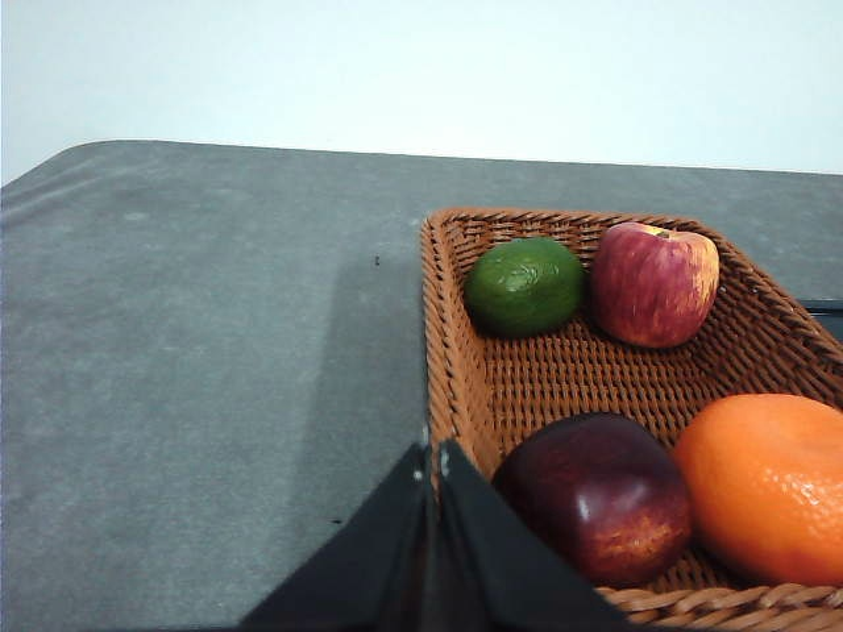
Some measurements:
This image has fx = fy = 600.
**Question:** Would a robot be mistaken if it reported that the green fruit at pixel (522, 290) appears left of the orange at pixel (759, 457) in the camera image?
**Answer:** no

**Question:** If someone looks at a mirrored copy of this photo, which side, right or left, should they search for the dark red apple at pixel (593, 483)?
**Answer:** left

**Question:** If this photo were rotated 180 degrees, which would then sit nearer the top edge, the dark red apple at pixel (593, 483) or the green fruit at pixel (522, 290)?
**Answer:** the dark red apple

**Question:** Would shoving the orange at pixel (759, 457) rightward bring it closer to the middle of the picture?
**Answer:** no

